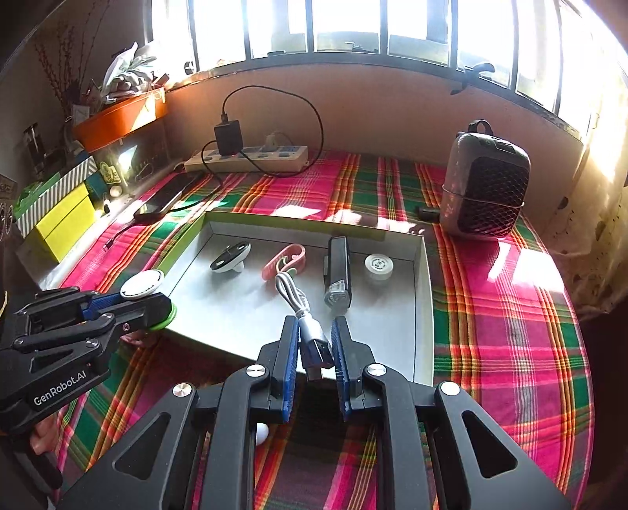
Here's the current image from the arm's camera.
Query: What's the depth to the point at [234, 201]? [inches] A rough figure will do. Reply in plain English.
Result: Looking through the camera, the point at [234, 201] is about 13 in away.
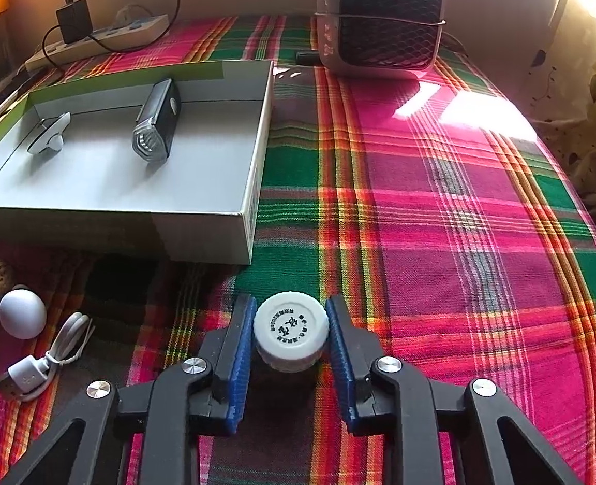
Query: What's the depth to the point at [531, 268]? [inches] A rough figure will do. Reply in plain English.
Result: Looking through the camera, the point at [531, 268] is about 6 in away.
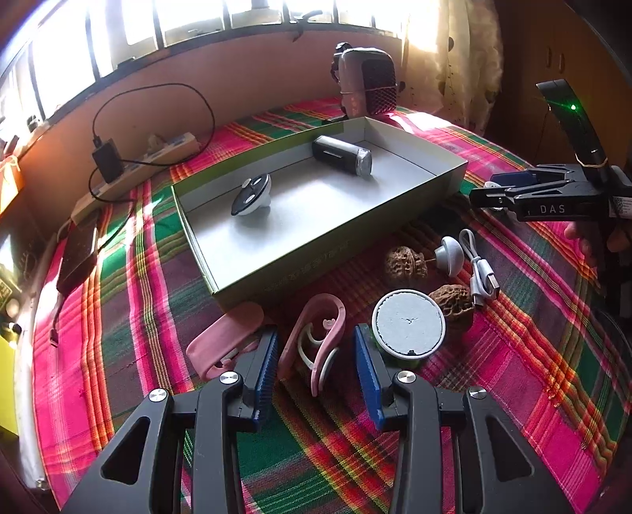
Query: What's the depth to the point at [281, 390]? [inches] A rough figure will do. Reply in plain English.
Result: Looking through the camera, the point at [281, 390] is about 4 in away.
